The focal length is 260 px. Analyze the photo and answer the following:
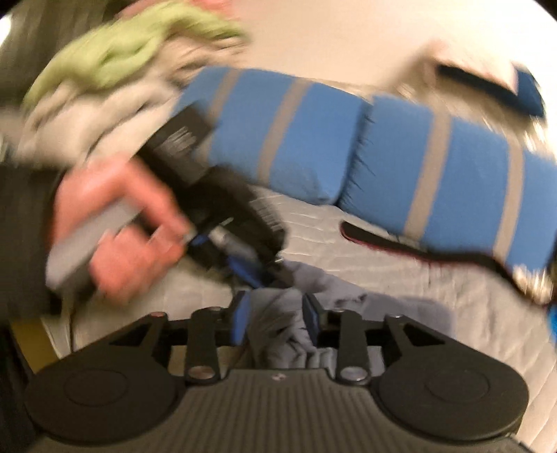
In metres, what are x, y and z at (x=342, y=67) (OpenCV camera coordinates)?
(0.249, -0.628, 0.799)

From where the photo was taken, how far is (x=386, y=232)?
53.5 cm

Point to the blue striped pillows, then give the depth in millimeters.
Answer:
(400, 146), 500 millimeters

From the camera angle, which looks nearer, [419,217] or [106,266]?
[106,266]

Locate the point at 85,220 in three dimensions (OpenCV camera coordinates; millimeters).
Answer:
(-121, -9, 131)

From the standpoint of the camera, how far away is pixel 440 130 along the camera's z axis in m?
0.461

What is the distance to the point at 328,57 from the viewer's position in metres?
0.811

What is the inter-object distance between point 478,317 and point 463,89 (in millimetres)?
578

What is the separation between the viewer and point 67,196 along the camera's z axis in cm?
12.2

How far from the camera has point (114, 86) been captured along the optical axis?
52.5 centimetres

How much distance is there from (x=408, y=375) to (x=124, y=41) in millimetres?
784

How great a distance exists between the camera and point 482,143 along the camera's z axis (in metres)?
0.415

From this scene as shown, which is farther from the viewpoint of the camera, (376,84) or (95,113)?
(376,84)

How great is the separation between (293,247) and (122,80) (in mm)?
668

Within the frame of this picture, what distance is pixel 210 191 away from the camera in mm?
175

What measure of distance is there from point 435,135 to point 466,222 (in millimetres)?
203

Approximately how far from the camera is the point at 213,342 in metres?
0.069

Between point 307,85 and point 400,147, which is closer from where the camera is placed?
point 400,147
